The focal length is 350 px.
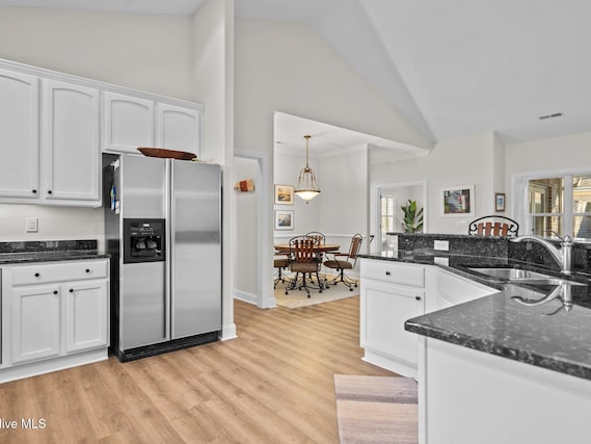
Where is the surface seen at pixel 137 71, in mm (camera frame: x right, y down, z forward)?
(-1656, -1577, 3620)

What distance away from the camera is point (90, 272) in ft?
9.21

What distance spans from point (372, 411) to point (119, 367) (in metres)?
1.97

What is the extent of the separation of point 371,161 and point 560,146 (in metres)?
3.36

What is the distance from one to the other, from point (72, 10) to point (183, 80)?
115 centimetres

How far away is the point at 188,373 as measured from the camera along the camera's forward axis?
2.68 meters

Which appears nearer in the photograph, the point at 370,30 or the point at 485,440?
the point at 485,440

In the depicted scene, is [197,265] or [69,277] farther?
[197,265]

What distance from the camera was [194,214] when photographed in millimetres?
3256

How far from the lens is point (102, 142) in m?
3.08

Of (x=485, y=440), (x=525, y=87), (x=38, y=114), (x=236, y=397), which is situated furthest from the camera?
(x=525, y=87)

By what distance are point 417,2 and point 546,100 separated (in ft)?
7.56

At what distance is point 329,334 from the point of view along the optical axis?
3665mm

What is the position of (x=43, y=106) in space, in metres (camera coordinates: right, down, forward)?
(-2.04, -0.93, 2.77)

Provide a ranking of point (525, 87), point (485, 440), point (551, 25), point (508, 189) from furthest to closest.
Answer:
point (508, 189)
point (525, 87)
point (551, 25)
point (485, 440)

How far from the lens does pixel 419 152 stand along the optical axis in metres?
6.92

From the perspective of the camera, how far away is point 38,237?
3030 mm

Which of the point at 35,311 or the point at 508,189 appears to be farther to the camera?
the point at 508,189

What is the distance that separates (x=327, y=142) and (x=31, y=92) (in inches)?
202

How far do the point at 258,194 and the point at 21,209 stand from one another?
2.69 meters

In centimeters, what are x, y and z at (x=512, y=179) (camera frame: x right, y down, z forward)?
(376, -74, 623)

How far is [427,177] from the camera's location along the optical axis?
6.94 meters

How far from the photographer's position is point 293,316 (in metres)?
4.34
